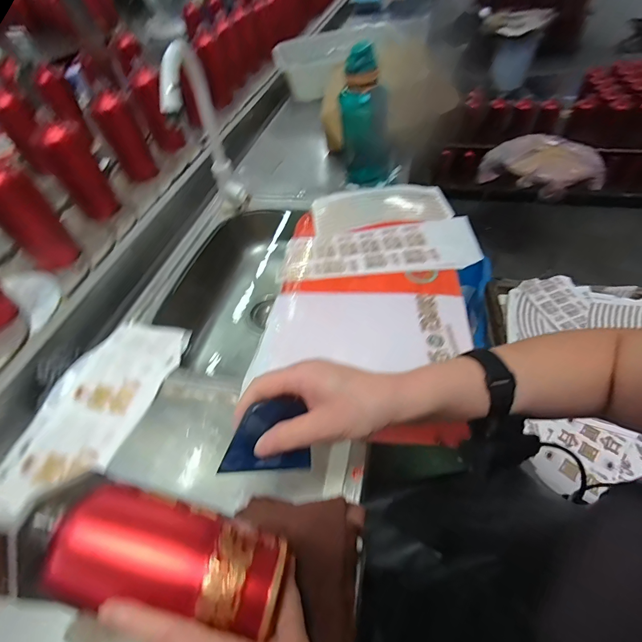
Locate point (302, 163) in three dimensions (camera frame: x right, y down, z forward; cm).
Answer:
(-6.6, -55.0, 124.7)

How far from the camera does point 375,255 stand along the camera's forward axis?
59.7 cm

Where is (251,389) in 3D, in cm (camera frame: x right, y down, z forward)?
(-5.5, 5.5, 28.4)

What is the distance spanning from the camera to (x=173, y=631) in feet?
0.731

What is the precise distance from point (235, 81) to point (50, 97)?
0.543 metres

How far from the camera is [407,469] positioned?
51.0 cm

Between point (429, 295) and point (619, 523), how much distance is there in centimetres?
36.1

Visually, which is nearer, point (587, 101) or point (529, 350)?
point (529, 350)

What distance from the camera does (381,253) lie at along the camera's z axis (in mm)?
599

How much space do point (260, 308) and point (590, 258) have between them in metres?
1.582

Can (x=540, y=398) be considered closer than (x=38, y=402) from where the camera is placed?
Yes

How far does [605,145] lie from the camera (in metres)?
1.580

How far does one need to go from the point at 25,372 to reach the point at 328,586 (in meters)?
0.463

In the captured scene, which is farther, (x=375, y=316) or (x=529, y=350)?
(x=375, y=316)

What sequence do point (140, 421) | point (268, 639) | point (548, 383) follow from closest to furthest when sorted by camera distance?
point (268, 639) < point (548, 383) < point (140, 421)

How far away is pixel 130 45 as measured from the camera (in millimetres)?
1041

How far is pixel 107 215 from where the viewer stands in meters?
0.714

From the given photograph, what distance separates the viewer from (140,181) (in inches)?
31.57

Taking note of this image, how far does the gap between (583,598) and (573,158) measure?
1481mm

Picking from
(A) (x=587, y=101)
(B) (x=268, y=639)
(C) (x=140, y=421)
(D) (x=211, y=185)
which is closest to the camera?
(B) (x=268, y=639)

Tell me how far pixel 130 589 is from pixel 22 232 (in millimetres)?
563

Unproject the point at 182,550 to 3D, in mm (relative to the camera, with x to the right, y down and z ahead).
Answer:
(-103, 171, 265)

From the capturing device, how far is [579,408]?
317 mm
